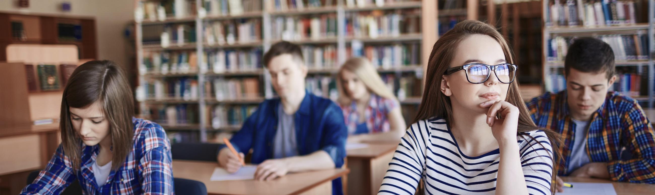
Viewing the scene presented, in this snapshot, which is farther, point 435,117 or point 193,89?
point 193,89

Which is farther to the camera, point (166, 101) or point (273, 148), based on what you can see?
point (166, 101)

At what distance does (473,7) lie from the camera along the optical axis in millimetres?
5121

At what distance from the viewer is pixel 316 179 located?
189 cm

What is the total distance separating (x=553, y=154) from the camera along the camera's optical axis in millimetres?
1210

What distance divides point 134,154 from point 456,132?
104cm

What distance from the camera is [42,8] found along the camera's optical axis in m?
7.57

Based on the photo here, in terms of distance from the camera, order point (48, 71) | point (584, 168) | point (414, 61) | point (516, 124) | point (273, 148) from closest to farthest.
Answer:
1. point (516, 124)
2. point (584, 168)
3. point (273, 148)
4. point (48, 71)
5. point (414, 61)

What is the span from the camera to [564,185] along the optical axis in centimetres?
165

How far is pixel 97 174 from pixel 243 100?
4.23 metres

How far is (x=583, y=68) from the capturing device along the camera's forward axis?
182 cm

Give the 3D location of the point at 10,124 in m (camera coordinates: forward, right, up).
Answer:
(3.38, -2.28, -0.19)

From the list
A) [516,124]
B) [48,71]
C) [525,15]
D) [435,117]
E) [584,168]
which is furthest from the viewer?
[525,15]

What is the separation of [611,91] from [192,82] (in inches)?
204

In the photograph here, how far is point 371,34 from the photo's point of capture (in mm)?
5051

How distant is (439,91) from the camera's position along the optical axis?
1303 millimetres

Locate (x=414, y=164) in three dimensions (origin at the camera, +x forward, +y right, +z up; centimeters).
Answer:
(129, 24, -19)

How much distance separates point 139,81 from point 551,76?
533 cm

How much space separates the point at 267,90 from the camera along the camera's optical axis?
5.65 metres

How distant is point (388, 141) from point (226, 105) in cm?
341

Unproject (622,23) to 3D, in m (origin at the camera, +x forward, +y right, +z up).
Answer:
(3.91, 2.46, 0.61)

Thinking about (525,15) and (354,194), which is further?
(525,15)

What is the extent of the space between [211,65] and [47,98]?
2426 millimetres
